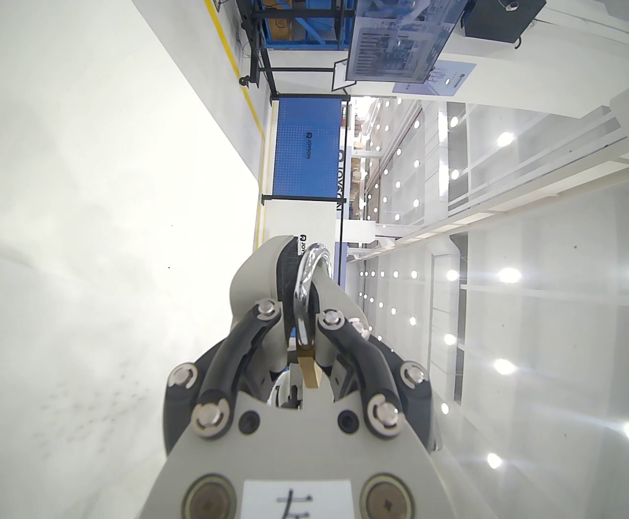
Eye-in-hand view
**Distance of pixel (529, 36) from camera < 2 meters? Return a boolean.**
False

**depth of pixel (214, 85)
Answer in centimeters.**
That's 172.6 centimeters.

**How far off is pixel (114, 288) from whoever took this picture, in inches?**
I'd estimate 9.1 inches.

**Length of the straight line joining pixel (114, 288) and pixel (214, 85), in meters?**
The distance is about 2.075 meters.

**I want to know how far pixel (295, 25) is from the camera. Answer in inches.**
Around 93.7 inches.

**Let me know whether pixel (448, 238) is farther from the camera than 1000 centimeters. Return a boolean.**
False

